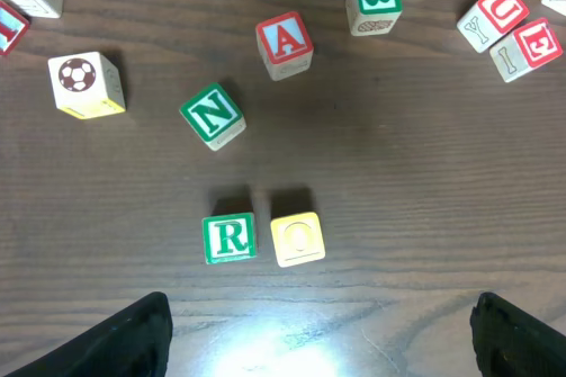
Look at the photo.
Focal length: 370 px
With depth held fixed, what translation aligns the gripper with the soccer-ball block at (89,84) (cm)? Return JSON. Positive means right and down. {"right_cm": -13.9, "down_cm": -3.1}
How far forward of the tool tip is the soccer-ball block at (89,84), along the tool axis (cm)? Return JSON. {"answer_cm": 15.3}
